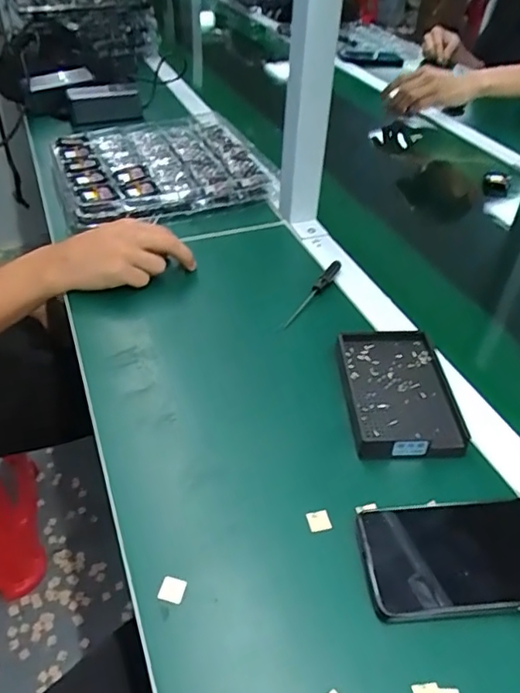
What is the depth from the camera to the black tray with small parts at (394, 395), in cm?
50.2
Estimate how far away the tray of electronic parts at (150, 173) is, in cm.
81.9
